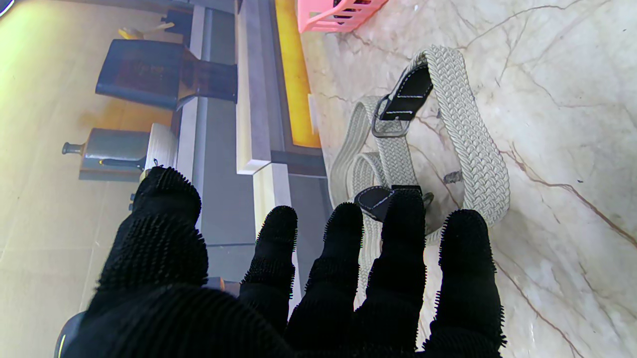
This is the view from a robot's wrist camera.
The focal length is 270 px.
(1) Work out how far the spot at <27, 256> is from the camera's viewpoint. In m, please.
Solution: 0.34
(2) For the log: distance between the spot at <341, 42> and the spot at <131, 200> in m?
Solution: 0.42
(3) What's the camera's distance to the spot at <512, 19> in m?
Solution: 0.16
(4) How far does the spot at <314, 252> lie from the point of view of this shot in m?
Solution: 0.47
(5) What's the z-distance of the spot at <131, 200> from the camera in m?
Solution: 0.42
